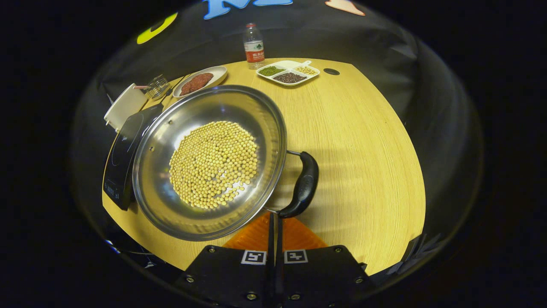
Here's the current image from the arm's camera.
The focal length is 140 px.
Q: Please verify whether the lens is less than 10 centimeters from the pot at pixel (209, 160). Answer yes or no.
A: no
Q: Please verify whether the lens is less than 9.7 centimeters from point (340, 182). Answer yes or no.
A: no
Q: Please verify whether the lens is less than 30 centimeters from point (175, 86). Answer yes or no.
A: no
